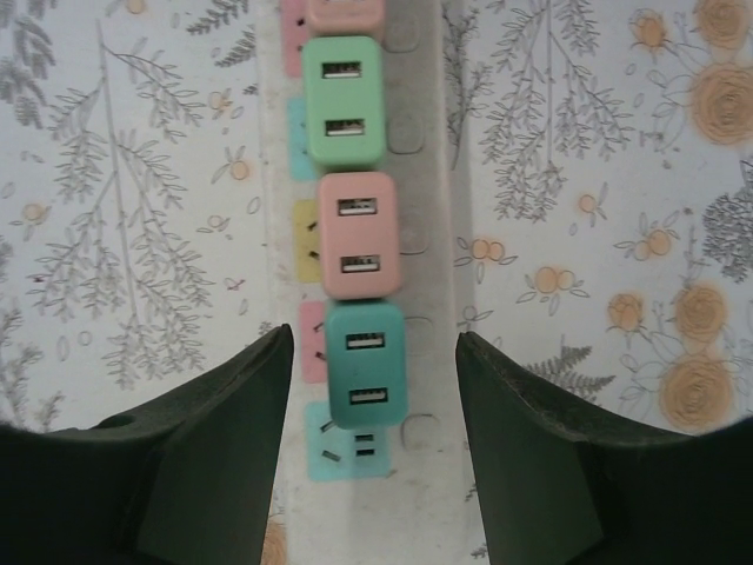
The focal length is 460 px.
Input: From the gripper camera's point of view, where exactly is the power strip? Please answer with x, y, z in millimeters using the axes x right, y down, z forward.
Output: (21, -19, 194)
Input: Please provide the camera-relative position of the teal plug as an (x, y, z) triple in millimeters, using the convention x right, y down, z forward.
Output: (-4, 27, 147)
